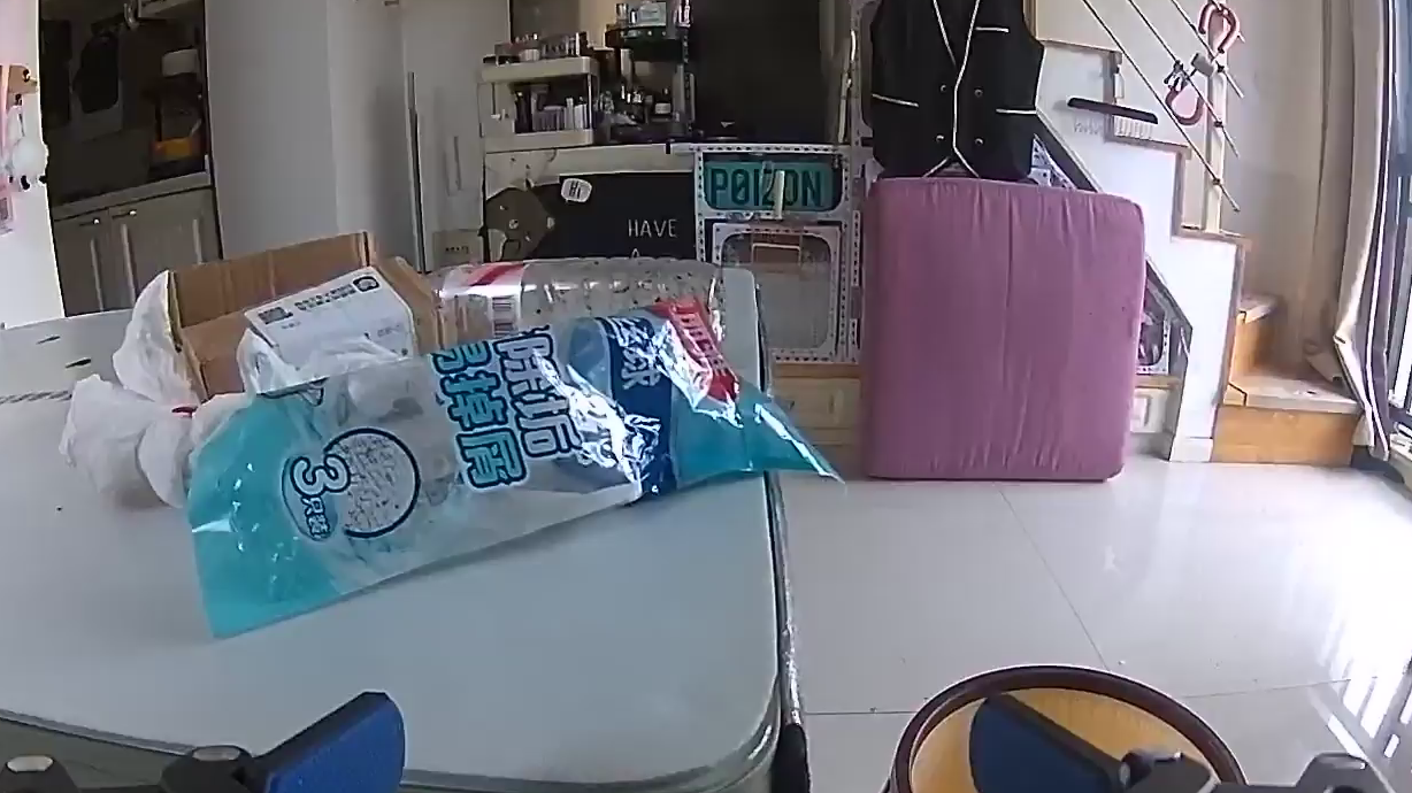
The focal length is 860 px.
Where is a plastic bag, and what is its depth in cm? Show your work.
Location: (328, 490)
Edges: (467, 343), (518, 536)
Apparent size = sqrt((518 - 467)**2 + (536 - 343)**2) = 200 px
Real size ~ 6.2 cm
Depth = focal length * real size / apparent size = 860 * 6.2 / 200 = 26.7 cm
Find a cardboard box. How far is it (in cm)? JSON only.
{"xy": [206, 298], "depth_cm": 39.8}
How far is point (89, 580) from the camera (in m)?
0.26
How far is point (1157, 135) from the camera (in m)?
1.93
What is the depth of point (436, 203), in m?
2.59
